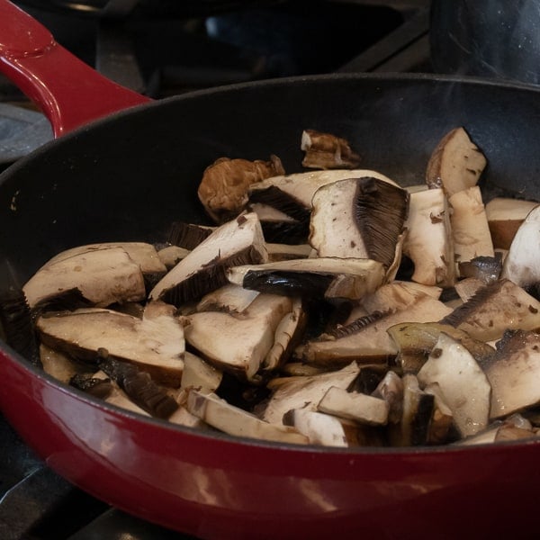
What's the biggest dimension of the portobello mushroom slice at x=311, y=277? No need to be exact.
0.06 meters.

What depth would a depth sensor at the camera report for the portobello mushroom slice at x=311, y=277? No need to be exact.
0.56 meters.

